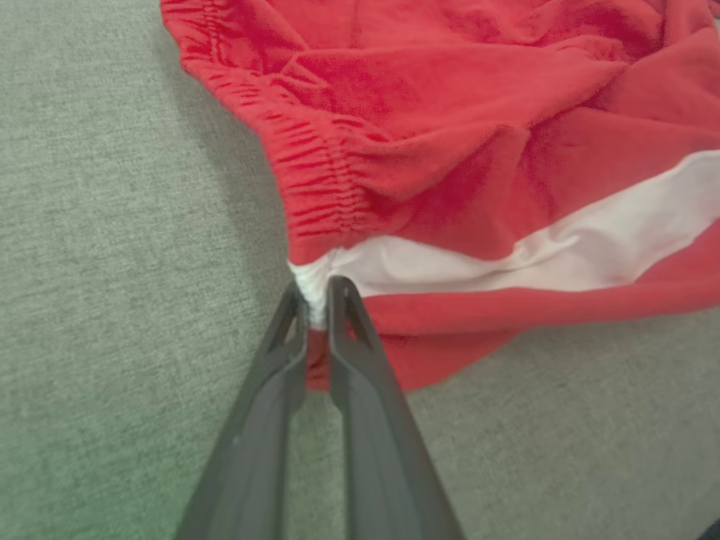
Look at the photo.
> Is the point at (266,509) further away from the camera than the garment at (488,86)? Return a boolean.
false
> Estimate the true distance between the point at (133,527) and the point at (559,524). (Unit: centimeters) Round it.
About 11 centimeters.
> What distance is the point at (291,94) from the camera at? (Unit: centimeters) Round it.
I'd estimate 13 centimeters.
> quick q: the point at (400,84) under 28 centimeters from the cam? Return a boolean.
true
